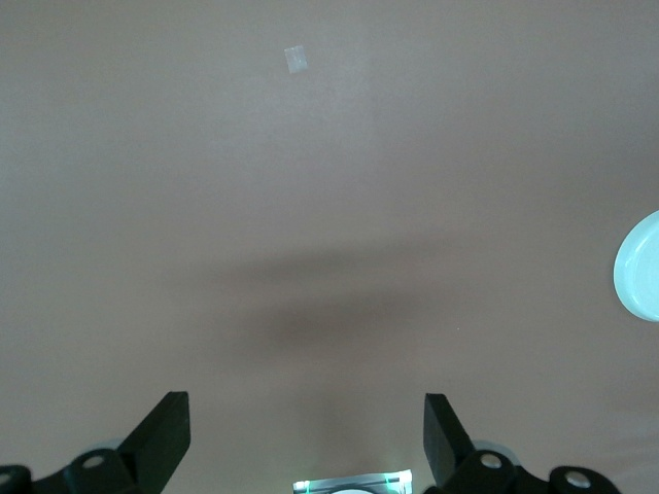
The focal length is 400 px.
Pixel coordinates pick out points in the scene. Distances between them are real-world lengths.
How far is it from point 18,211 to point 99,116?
0.581ft

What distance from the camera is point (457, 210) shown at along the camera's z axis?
0.557 meters

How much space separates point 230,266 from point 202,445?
30.2 centimetres

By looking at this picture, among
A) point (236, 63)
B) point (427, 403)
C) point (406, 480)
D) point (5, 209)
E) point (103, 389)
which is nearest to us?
point (427, 403)

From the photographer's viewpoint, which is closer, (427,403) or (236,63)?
(427,403)

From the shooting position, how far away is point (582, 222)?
1.855ft

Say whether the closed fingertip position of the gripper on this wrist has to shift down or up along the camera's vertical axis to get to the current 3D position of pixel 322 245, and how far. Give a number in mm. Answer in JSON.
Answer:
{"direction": "up", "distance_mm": 71}

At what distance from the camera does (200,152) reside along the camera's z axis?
531 millimetres

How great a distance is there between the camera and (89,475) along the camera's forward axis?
9.8 centimetres

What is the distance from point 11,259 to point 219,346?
0.314m

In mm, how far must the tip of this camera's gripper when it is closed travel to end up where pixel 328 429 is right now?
516

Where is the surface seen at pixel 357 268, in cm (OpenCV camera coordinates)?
(3.6, 2.4, 57.1)

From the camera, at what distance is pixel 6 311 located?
0.574m

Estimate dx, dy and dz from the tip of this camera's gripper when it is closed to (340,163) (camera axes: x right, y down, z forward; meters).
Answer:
(0.021, -0.181, 0.374)

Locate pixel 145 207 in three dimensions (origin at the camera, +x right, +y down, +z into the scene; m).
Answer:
(-0.257, -0.061, 0.545)

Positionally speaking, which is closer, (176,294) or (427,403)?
(427,403)

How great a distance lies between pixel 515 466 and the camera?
105 mm

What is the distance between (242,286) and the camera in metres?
0.574

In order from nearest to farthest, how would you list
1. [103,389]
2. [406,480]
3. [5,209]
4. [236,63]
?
[236,63] → [5,209] → [103,389] → [406,480]

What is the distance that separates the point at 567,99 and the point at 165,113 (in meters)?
0.533

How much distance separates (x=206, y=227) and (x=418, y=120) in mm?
323

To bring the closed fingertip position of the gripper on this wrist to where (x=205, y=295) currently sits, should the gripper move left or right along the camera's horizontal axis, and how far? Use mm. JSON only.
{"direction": "left", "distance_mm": 174}

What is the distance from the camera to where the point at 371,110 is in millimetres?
524

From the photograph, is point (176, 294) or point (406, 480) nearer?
point (176, 294)

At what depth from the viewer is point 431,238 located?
56.4cm

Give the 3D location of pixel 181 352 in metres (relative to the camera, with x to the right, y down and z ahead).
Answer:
(-0.226, 0.151, 0.594)

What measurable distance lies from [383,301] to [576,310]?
0.959ft
